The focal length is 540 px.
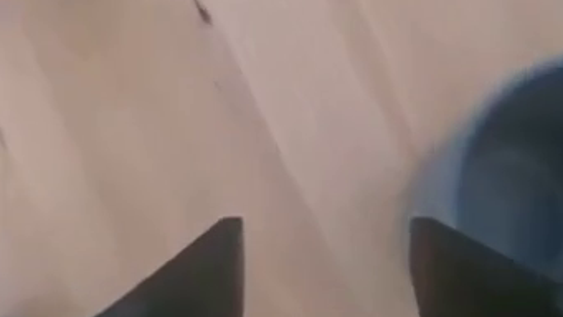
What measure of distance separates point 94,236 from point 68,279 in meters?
0.034

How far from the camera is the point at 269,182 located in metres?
0.372

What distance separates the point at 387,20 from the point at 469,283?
0.562 feet

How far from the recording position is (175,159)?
1.241 ft

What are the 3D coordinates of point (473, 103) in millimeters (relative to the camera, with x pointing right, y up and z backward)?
(80, 23, -225)

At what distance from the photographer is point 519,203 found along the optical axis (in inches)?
8.36

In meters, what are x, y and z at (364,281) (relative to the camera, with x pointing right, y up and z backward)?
(0.033, -0.049, -0.216)

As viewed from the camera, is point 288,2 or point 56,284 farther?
point 56,284

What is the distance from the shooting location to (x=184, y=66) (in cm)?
39.0

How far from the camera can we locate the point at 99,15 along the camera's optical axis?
40.0cm

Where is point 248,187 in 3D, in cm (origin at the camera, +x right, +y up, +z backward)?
(-2.3, -2.0, -37.2)

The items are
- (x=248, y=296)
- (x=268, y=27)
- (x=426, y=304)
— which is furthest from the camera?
(x=248, y=296)

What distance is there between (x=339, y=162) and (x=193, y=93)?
19.0cm

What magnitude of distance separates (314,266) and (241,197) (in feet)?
0.224

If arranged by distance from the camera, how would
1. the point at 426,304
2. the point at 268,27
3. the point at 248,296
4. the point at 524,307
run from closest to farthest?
the point at 524,307, the point at 426,304, the point at 268,27, the point at 248,296

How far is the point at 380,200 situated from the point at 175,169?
0.638 feet

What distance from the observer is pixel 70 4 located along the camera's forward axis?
0.404 metres

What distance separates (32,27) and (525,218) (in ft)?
1.193

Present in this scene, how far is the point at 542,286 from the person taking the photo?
77mm

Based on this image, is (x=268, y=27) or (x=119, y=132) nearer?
(x=268, y=27)

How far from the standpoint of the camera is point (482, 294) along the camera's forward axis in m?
0.078

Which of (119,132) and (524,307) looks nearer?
(524,307)

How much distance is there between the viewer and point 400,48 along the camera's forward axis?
0.756 feet
